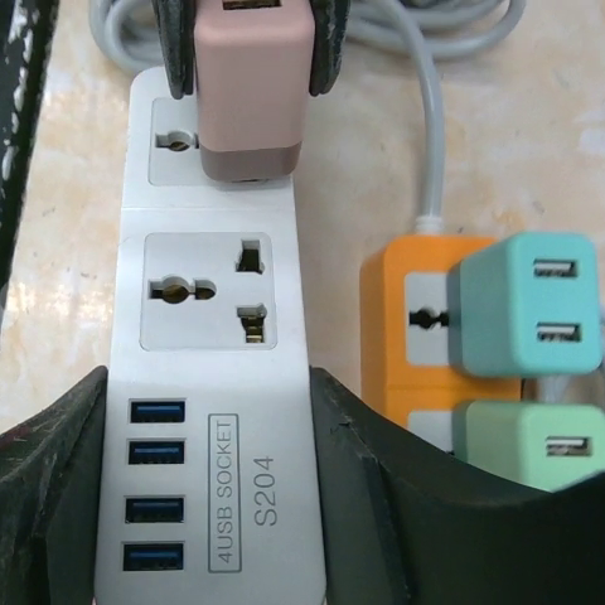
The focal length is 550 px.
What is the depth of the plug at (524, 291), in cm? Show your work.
True span ~ 4.0 cm
Endpoints: (523, 233), (526, 376)
Span in pixels = sqrt((526 - 523)**2 + (376 - 233)**2) = 143 px
Distance from the camera = focal length * true span / span in pixels = 550 * 4.0 / 143 = 15.4 cm
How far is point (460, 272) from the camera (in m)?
0.190
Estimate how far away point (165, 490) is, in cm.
11.9
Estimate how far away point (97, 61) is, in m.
0.240
